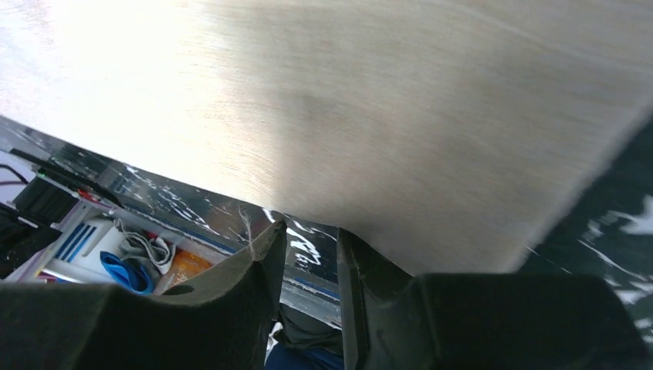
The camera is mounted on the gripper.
**Question:** how far away is the point at column 618, row 321 from the camera in this shot
**Answer:** Approx. 0.031 m

**Question:** how far away is the point at column 614, row 238 from the camera in this shot
**Answer:** Approx. 0.079 m

**Question:** how far away is the point at column 547, row 235 from the camera in this shot
**Answer:** Approx. 0.089 m

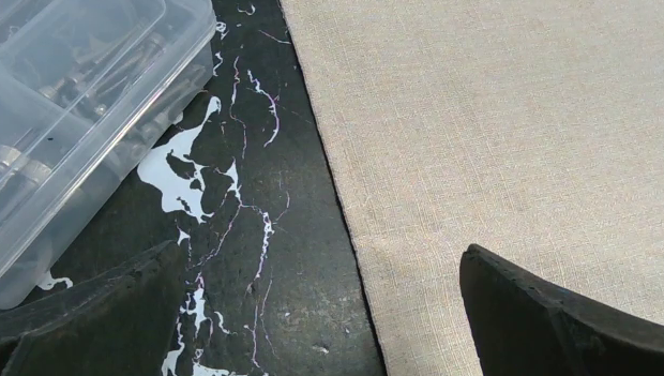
**Question:** how far away is the point at column 418, row 307 from the camera in this shot
**Answer:** Approx. 0.181 m

**Question:** how far away is the point at column 280, row 108 from the camera in this shot
**Answer:** Approx. 0.210 m

**Question:** how far away is the point at column 142, row 78 from the camera in this shot
**Answer:** Approx. 0.162 m

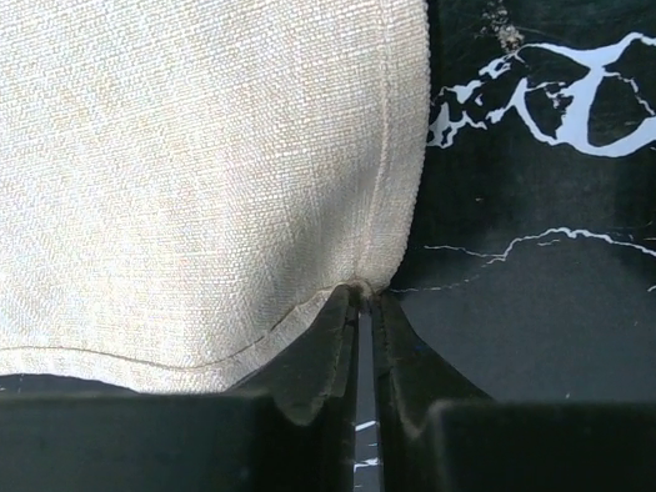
**Question:** how far away is the point at column 23, row 438 from the camera in this shot
**Answer:** Approx. 0.034 m

**Question:** how far away is the point at column 469, row 242 from the camera in this shot
**Answer:** Approx. 0.134 m

**Question:** how far away is the point at column 114, row 170 from the camera in this shot
**Answer:** Approx. 0.143 m

